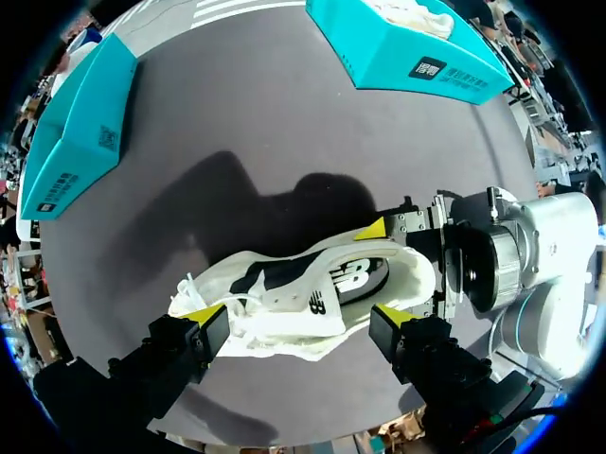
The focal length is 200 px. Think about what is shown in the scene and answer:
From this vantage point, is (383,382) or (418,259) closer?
(418,259)

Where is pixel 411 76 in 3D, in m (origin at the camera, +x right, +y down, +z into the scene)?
(0.168, -0.238, 0.200)

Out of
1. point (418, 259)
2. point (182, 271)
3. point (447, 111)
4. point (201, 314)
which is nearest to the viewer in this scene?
point (201, 314)

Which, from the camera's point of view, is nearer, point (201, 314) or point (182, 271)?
point (201, 314)

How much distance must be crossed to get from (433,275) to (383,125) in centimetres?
22.3

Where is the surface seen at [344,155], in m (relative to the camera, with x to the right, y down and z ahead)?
(0.056, -0.099, 0.243)

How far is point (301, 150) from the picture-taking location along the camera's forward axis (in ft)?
0.786

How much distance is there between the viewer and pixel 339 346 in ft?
0.802

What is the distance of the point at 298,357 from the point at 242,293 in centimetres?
15.4

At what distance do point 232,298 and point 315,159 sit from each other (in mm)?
187

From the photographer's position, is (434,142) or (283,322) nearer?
(283,322)

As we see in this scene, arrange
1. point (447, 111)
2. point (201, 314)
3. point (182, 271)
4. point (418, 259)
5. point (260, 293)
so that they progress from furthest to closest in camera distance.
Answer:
point (447, 111)
point (182, 271)
point (260, 293)
point (418, 259)
point (201, 314)

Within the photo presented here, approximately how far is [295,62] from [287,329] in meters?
0.361

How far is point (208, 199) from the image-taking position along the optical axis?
234 millimetres

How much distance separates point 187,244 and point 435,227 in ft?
0.951

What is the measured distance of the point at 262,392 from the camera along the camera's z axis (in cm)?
24.0

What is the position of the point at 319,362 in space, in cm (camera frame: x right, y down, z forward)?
(2.7, 18.9, 24.3)

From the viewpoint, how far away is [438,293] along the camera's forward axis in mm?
174

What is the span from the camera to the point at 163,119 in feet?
0.742

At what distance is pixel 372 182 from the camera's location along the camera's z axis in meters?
0.245

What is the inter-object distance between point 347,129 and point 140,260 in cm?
35.5

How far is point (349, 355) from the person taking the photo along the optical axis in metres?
0.245

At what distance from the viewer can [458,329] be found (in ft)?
0.843
